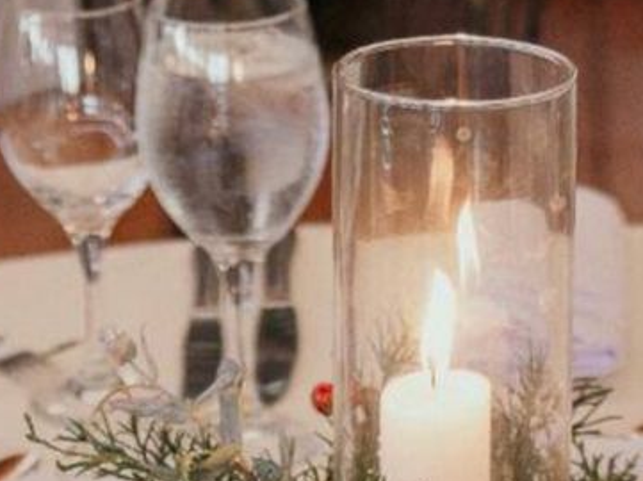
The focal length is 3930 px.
What is the distance between the camera and the folded napkin at (597, 285)? Use a full sentence.
The estimated depth of the folded napkin at (597, 285) from the camera is 194 cm.
If I drew a straight line from the clear glass cylinder at (453, 287) to the folded napkin at (597, 285), how long would it be? Use a full sentence.
Taking depth into account, the clear glass cylinder at (453, 287) and the folded napkin at (597, 285) are 54 cm apart.
whether the spot at pixel (533, 360) is farther from the viewer than the stemmed wine glass at (232, 134)
Answer yes or no.
no
what is distance of the spot at pixel (68, 303) to the camera
Use a full sentence.
Relative to the camera, the spot at pixel (68, 303) sits at a depth of 201 cm.
Please report the distance between the lens and the clear glass cylinder at (453, 287). Use a full sentence.
From where the picture was taken, the clear glass cylinder at (453, 287) is about 141 cm away.
